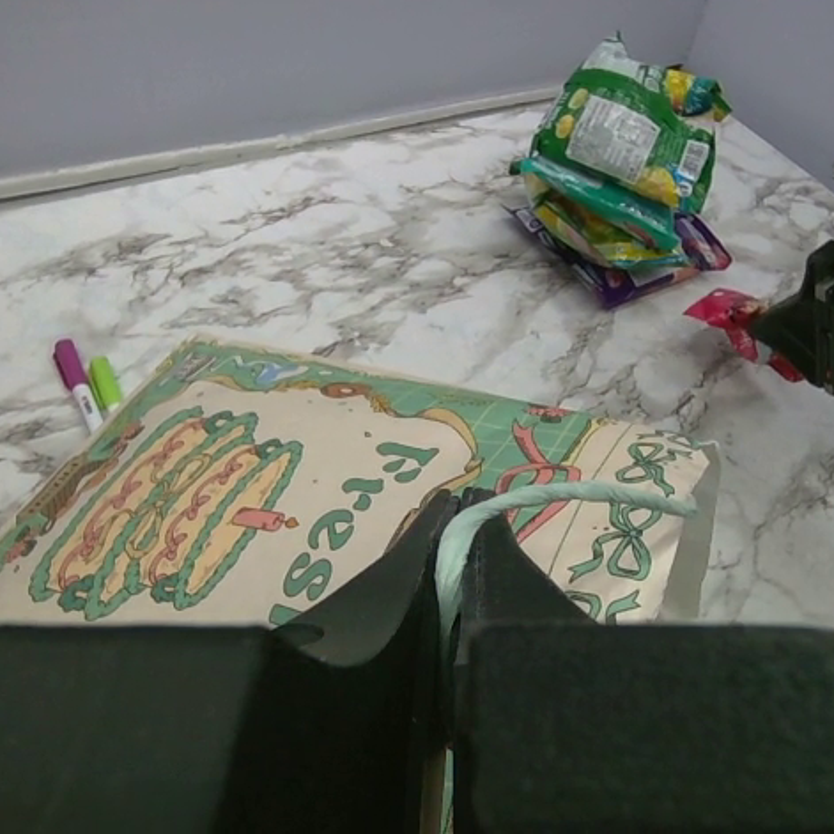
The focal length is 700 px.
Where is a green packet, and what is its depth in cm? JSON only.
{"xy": [613, 124], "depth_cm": 51.7}
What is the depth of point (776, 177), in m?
0.77
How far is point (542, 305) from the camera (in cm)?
57.3
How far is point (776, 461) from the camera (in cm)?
51.6
